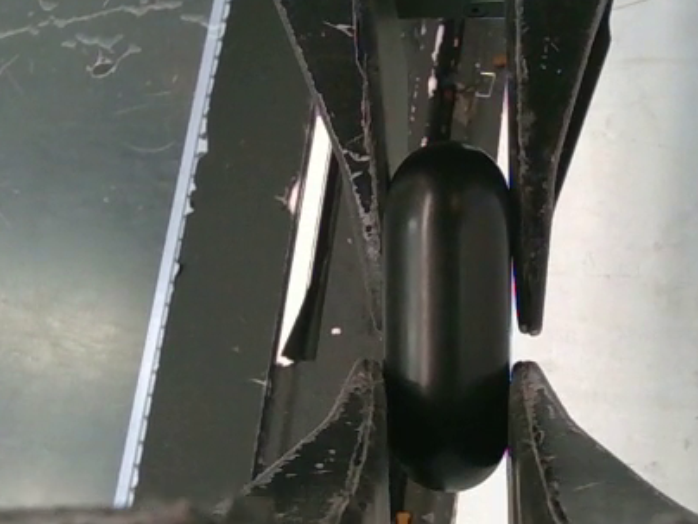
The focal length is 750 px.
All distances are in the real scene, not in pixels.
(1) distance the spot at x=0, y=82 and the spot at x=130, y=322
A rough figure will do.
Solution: 17 cm
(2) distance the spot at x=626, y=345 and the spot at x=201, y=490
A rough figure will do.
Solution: 20 cm
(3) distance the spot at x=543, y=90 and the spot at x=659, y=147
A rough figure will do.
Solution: 22 cm
